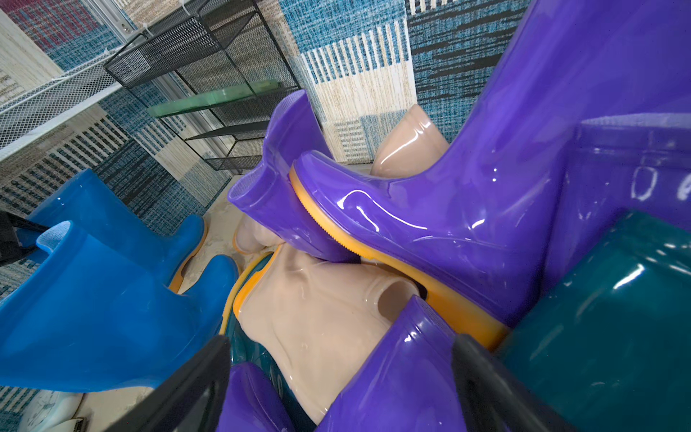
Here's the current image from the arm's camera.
What's nearer the camera in this picture, the beige boot near <321, 318> or the spot at pixel <397, 104>? Return JSON.
Answer: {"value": "beige boot near <321, 318>"}
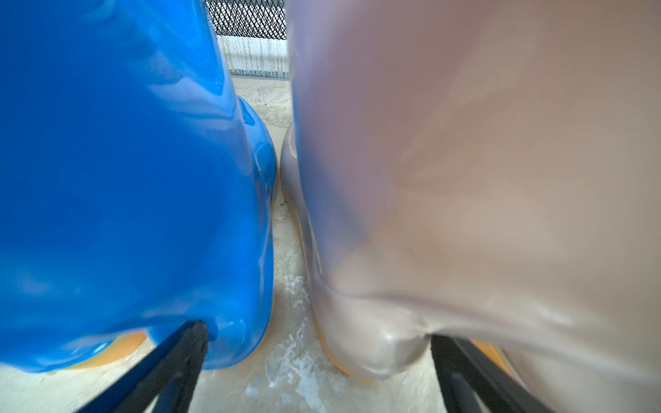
What's nearer the camera in this picture, the spot at pixel <290, 388> or the spot at pixel <197, 331>? Return JSON.
Answer: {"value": "spot at pixel <197, 331>"}
